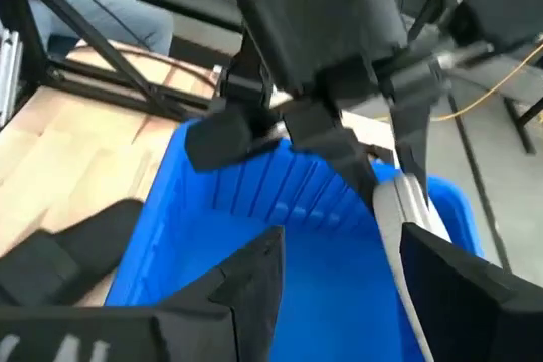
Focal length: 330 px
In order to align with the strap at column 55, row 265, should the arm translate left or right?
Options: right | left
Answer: left
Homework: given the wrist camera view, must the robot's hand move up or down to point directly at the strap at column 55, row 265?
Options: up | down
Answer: down
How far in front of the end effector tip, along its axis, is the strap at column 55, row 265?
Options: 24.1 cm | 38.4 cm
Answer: 24.1 cm
